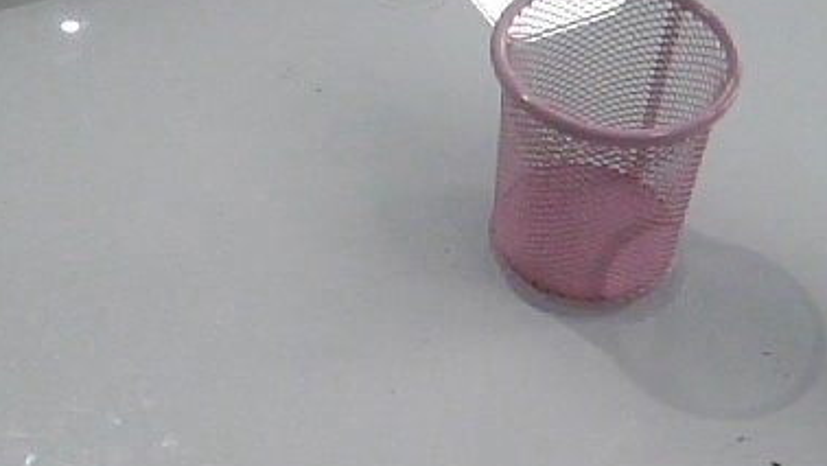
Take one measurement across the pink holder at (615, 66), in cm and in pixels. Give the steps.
True span ≈ 7.5 cm
Opposite edges: (500, 138), (706, 141)
Span in the image = √((706 - 500)² + (141 - 138)²) = 206 px
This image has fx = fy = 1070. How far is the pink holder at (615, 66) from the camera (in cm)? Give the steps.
Distance = focal length · true span / span in the image = 1070 · 7.5 / 206 = 39.0 cm
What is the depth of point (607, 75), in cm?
43.3
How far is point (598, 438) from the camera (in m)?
0.406
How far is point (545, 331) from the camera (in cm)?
43.2
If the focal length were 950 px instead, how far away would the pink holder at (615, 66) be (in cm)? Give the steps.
Distance = focal length · true span / span in the image = 950 · 7.5 / 206 = 34.6 cm
